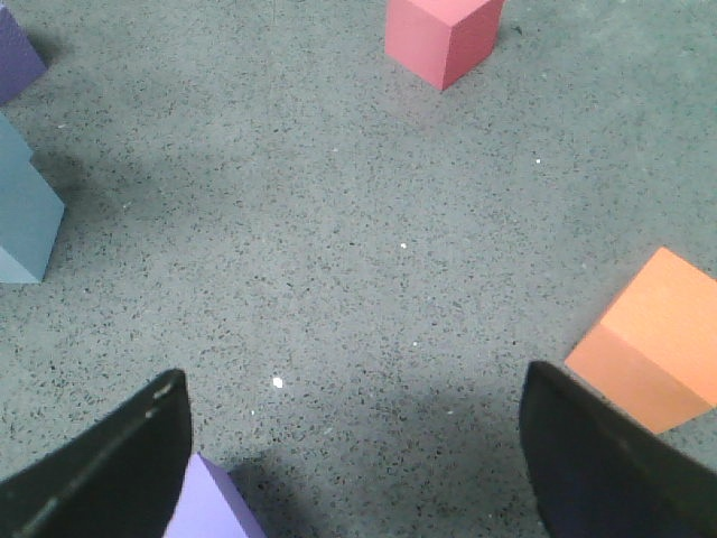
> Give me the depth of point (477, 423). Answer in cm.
30.8 cm.
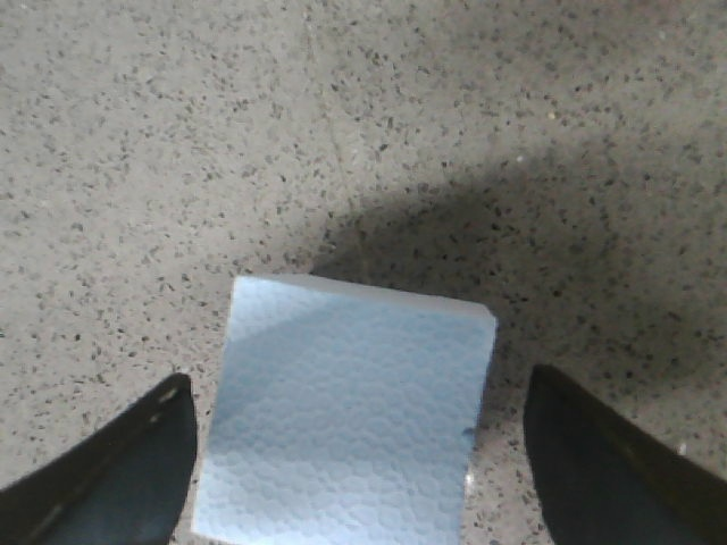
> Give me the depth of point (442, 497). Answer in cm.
11.9 cm.
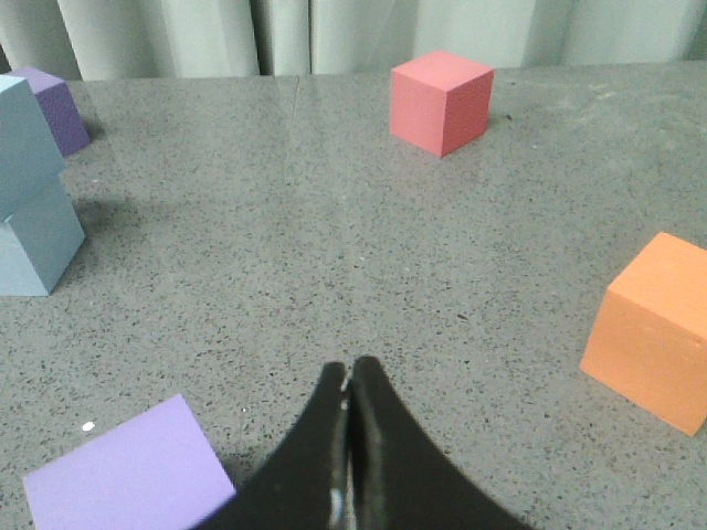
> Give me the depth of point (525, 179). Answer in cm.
43.7 cm.
